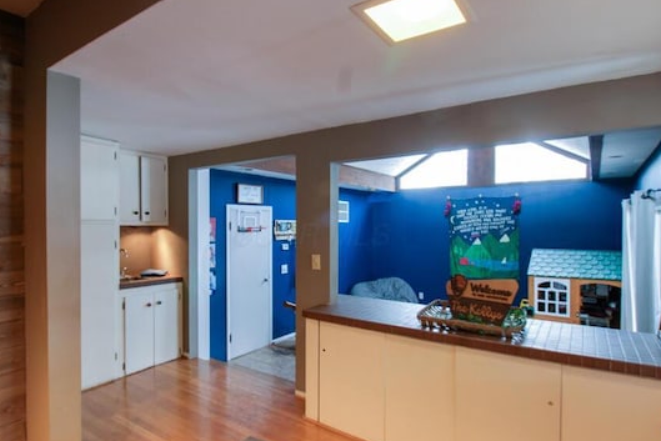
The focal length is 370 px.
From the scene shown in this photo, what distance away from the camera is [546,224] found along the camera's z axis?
6210 millimetres

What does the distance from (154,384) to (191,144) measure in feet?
7.86

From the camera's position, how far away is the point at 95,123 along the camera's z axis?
2872 millimetres

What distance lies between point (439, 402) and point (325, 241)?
148 cm

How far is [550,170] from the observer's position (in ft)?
20.6

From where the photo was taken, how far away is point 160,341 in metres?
3.92

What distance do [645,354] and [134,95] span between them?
3.21 metres

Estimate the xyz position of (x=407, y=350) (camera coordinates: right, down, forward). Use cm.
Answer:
(51, 87, 243)

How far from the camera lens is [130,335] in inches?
143

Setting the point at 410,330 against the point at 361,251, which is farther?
the point at 361,251

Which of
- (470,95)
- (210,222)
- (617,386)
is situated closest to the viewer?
(617,386)

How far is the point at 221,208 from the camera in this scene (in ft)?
15.2

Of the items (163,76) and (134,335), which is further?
(134,335)

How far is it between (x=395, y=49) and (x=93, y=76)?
5.29 ft

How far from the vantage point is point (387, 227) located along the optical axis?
7796mm

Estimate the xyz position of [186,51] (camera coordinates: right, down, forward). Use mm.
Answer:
(-672, -782, 1695)

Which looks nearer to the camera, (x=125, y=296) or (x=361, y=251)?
(x=125, y=296)

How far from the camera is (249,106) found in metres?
2.51

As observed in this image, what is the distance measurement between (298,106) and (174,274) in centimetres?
272

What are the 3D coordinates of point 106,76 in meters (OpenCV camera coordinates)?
(-1.23, -0.78, 1.96)

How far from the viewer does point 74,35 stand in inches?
65.1

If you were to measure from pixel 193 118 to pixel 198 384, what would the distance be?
250cm

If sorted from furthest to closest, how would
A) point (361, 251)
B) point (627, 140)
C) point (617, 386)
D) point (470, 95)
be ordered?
point (361, 251)
point (627, 140)
point (470, 95)
point (617, 386)
